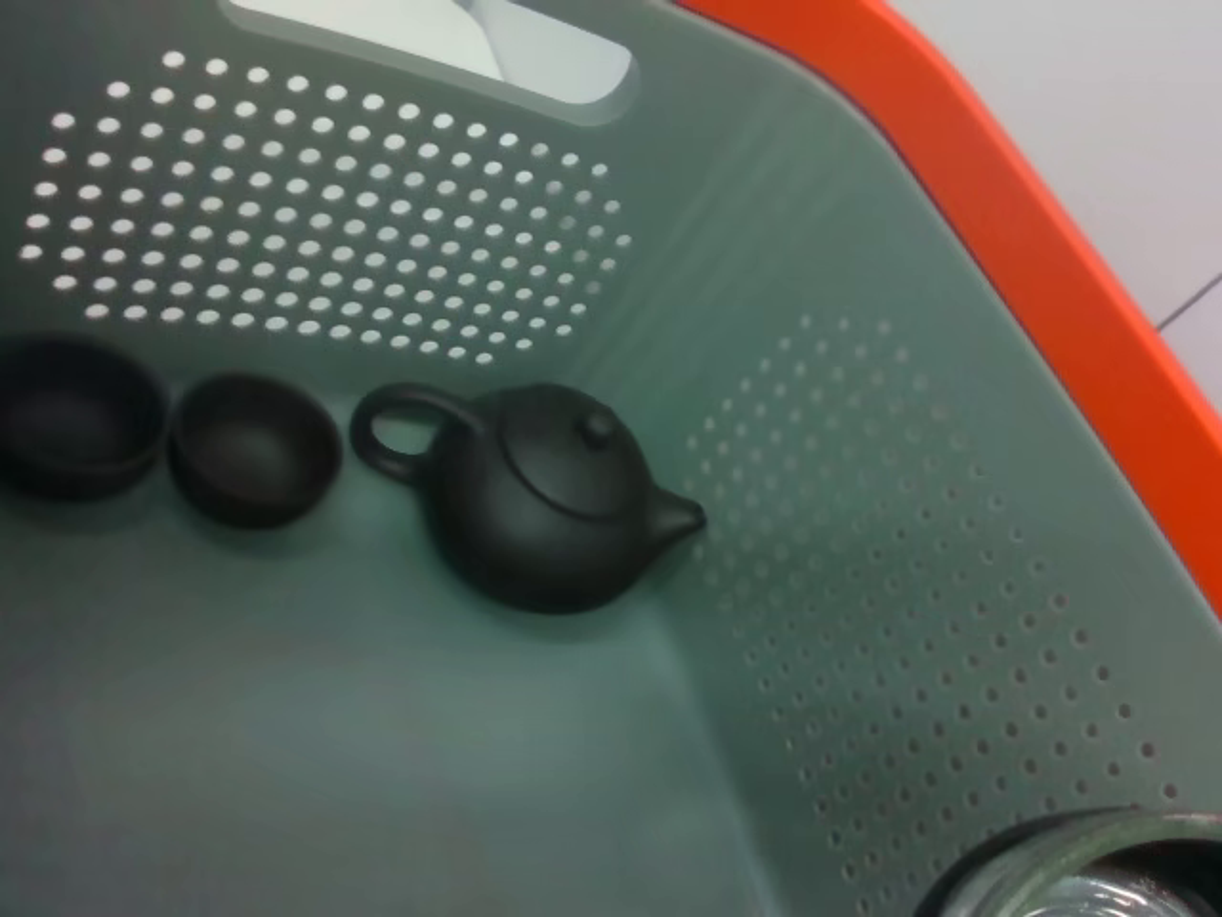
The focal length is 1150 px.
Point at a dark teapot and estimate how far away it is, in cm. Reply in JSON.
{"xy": [548, 514], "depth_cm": 35.2}
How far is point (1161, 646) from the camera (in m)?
0.265
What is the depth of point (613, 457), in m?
0.369
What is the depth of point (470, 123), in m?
0.313
